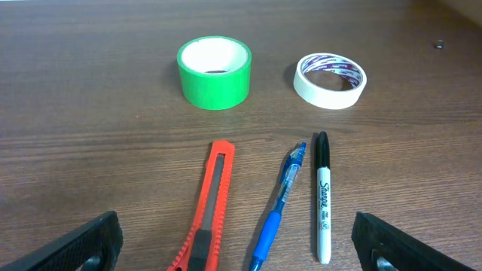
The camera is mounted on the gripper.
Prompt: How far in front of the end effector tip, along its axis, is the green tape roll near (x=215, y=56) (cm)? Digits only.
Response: 28

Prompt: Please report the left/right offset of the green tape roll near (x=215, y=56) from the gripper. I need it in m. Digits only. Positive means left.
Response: 0.03

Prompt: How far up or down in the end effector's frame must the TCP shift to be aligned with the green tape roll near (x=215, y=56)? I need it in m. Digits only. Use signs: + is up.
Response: 0.03

